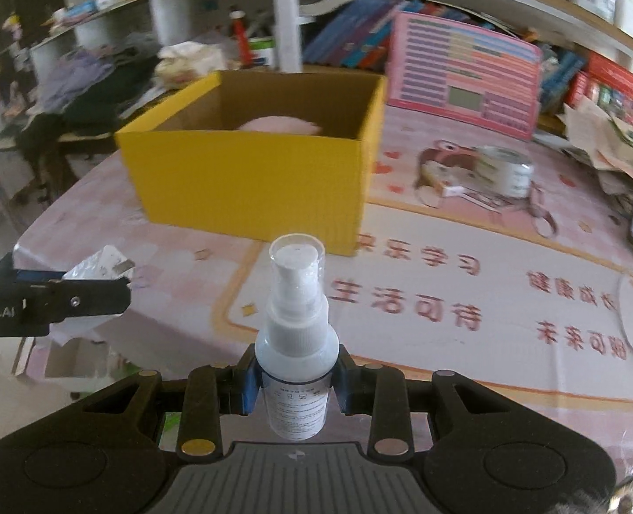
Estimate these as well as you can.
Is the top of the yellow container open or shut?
It is open.

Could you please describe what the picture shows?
A black gripper is positioned around a small white spray bottle at a table with a pink patterned cover, on which an open yellow box stands, with books and assorted items in the background.

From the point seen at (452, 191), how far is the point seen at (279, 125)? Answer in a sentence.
The distance from the point seen at (452, 191) to the point seen at (279, 125) is 0.223 m.

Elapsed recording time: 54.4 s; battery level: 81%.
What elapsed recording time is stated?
The stated elapsed recording time is 54.4 s.

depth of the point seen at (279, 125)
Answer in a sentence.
By my estimate, the point seen at (279, 125) is 0.356 m from the camera.

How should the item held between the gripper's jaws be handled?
Grip it gently and keep it upright.

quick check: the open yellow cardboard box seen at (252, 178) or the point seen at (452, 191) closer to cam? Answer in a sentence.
Between the open yellow cardboard box seen at (252, 178) and the point seen at (452, 191), the one closer to the camera is the open yellow cardboard box.

